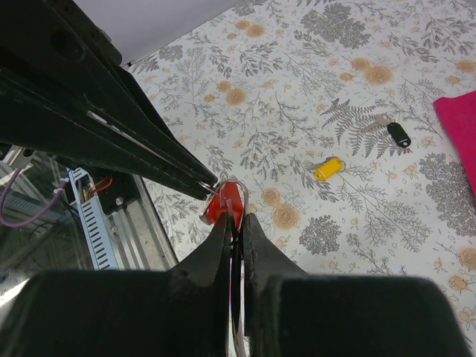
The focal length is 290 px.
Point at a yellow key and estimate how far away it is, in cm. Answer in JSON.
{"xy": [335, 165], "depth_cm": 46.5}
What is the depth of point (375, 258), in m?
0.403
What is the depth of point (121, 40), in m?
0.691
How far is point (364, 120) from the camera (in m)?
0.492
